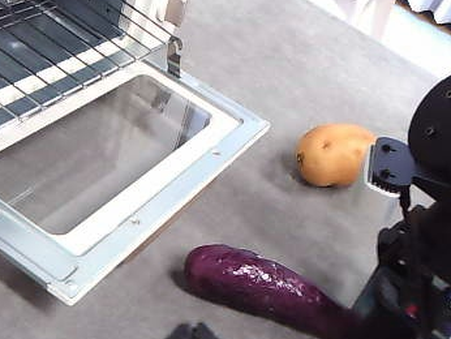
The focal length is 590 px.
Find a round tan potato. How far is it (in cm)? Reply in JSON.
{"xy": [330, 151], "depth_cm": 56.8}
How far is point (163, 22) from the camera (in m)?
0.609
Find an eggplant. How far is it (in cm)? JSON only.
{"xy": [235, 278], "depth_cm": 44.0}
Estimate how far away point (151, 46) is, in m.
0.622
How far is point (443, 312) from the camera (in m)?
0.407
